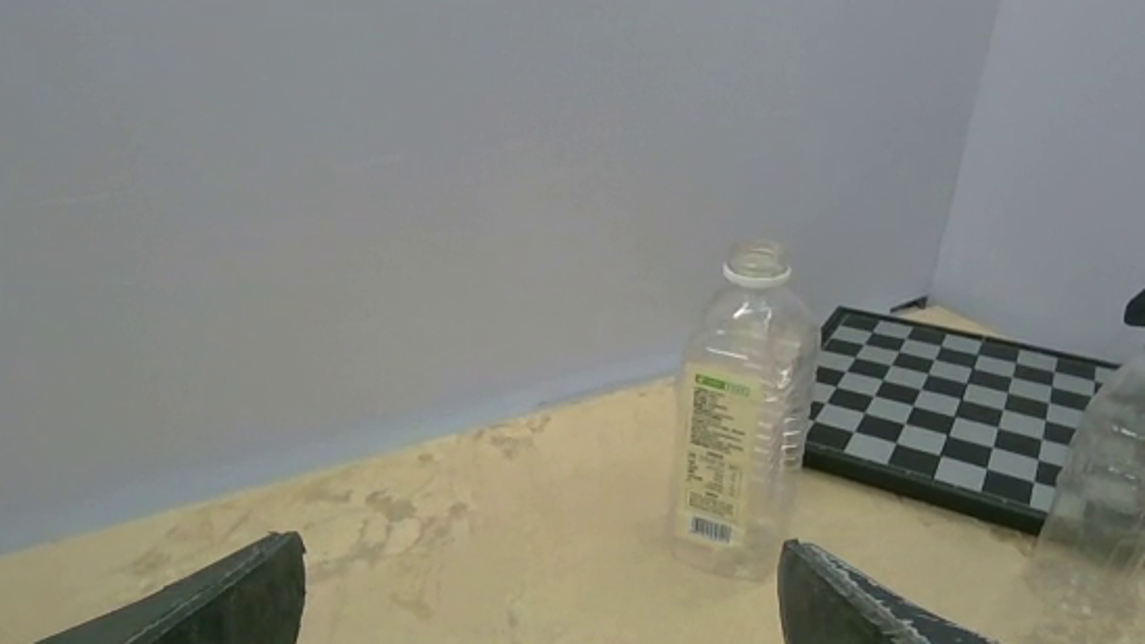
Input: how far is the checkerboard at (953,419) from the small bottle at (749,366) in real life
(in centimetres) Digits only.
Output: 32.5
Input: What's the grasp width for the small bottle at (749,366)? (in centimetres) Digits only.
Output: 8.8
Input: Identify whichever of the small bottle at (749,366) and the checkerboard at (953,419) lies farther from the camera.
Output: checkerboard
